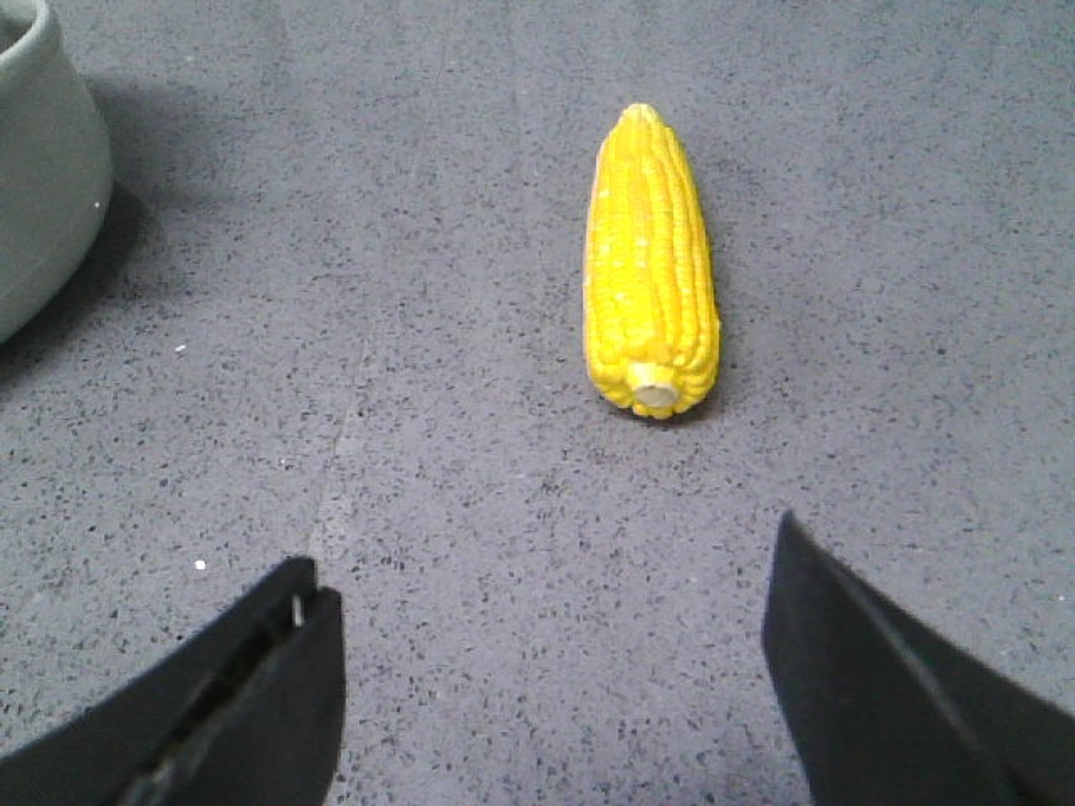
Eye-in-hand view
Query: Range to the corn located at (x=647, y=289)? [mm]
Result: The depth is 300 mm.
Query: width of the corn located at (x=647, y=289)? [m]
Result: I'd estimate 0.048 m.
